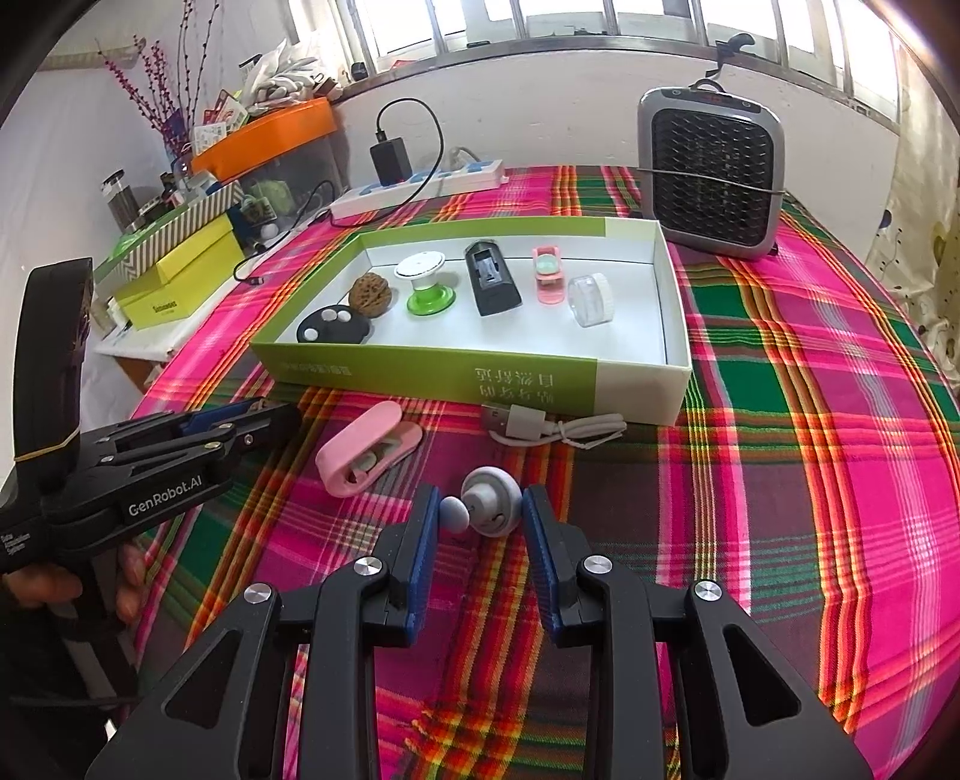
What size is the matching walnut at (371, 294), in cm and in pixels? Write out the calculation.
Physical span ≈ 2.9 cm
Edge pixels: (359, 313), (383, 277)
Apparent span = √((383 - 359)² + (313 - 277)²) = 43 px
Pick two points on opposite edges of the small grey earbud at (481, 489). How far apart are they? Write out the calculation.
Physical span ≈ 2.2 cm
Edge pixels: (478, 531), (484, 467)
Apparent span = √((484 - 478)² + (531 - 467)²) = 64 px
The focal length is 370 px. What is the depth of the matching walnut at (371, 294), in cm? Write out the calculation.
Distance = focal length × physical span / apparent span = 370 × 2.9 / 43 = 25.0 cm
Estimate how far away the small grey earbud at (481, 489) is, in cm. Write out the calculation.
Distance = focal length × physical span / apparent span = 370 × 2.2 / 64 = 12.7 cm
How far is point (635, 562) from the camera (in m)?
0.115
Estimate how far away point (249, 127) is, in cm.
36.8
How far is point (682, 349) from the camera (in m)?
0.134
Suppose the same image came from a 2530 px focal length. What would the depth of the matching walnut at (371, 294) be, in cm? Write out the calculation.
Distance = focal length × physical span / apparent span = 2530 × 2.9 / 43 = 170.6 cm
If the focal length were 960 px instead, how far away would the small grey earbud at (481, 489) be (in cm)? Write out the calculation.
Distance = focal length × physical span / apparent span = 960 × 2.2 / 64 = 33.0 cm
